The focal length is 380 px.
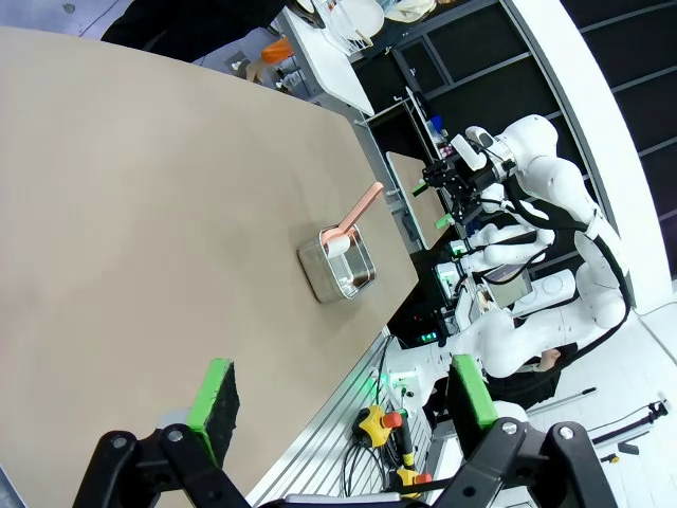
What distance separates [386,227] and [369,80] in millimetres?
3525

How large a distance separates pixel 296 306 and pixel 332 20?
1.509 m

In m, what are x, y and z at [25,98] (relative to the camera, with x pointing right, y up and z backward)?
(-0.322, 0.166, -0.276)

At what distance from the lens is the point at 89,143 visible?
0.344m

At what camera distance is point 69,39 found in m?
0.339

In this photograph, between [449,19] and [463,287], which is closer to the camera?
[463,287]

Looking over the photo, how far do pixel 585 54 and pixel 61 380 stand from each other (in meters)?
4.593

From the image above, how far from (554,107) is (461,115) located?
1.041 meters

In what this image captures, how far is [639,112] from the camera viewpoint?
2998mm

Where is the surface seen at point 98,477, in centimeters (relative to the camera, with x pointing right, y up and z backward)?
(-6.3, -5.7, -7.6)

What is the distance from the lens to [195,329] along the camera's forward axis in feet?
1.307

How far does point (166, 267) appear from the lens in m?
0.395

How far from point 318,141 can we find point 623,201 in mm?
3935

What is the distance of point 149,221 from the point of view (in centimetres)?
39.2

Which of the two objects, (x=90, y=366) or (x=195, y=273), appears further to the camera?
(x=195, y=273)

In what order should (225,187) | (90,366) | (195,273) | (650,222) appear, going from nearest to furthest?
(90,366) → (195,273) → (225,187) → (650,222)

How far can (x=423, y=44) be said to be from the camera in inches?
144.34

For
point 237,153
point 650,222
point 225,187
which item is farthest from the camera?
point 650,222

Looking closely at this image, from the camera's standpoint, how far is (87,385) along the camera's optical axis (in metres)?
0.266

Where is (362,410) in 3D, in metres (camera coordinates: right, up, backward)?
(0.062, -0.373, -0.907)

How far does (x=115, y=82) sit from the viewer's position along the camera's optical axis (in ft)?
1.308

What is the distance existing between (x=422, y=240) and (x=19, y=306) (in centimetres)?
199.5

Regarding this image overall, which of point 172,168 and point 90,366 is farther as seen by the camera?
point 172,168
